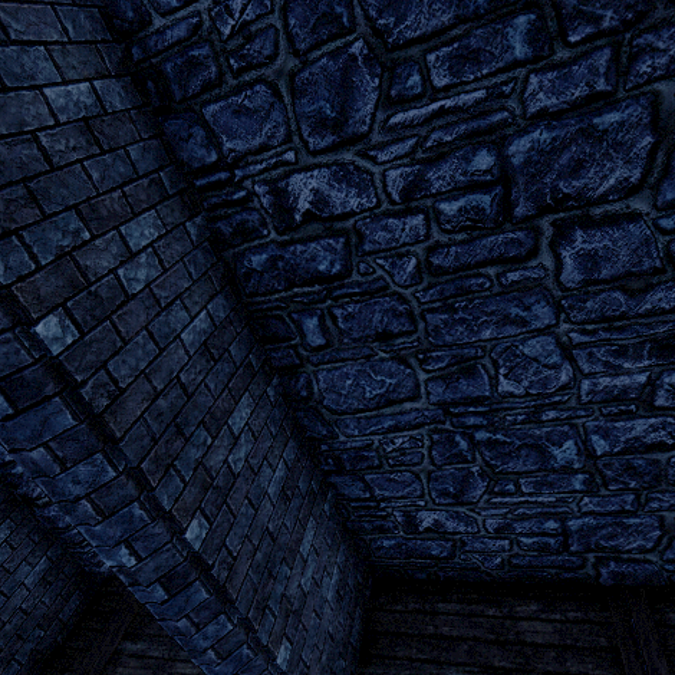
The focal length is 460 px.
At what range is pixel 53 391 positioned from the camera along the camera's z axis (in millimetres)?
2259

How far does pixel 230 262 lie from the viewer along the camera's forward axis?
360cm

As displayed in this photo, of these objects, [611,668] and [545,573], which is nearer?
[611,668]

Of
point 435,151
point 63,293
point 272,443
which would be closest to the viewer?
point 63,293

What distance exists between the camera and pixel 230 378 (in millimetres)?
3485

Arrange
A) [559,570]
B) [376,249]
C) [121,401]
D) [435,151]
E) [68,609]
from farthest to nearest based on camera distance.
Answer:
[68,609], [559,570], [376,249], [435,151], [121,401]

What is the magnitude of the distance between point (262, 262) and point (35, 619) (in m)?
5.75

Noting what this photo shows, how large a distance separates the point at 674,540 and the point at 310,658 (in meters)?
3.38

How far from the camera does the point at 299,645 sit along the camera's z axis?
390 cm

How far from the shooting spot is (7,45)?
7.18ft

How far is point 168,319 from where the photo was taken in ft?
9.71

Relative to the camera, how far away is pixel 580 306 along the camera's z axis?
3.09 m

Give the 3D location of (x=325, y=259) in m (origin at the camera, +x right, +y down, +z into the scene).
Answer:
(-0.08, -0.58, 3.38)

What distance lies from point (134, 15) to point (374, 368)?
2.90 meters

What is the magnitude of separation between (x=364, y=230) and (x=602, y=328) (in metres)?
1.81

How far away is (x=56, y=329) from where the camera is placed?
2257 mm

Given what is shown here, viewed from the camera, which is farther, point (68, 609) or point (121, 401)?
point (68, 609)

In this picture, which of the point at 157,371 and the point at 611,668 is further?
the point at 611,668

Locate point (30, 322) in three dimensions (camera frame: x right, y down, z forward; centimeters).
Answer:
(-138, -7, 215)

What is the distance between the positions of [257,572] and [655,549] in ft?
11.8

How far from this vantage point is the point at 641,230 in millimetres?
2725

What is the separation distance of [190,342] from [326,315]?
106cm

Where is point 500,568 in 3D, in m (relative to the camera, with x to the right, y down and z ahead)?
(1.74, 2.43, 4.91)
